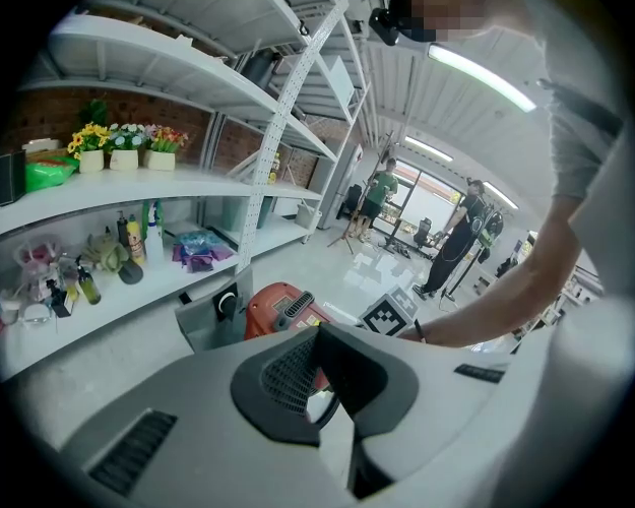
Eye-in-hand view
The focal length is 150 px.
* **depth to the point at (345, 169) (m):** 2.1
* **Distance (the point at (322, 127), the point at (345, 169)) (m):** 0.7
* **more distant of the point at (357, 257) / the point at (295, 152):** point at (357, 257)
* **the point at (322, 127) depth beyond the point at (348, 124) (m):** 0.7
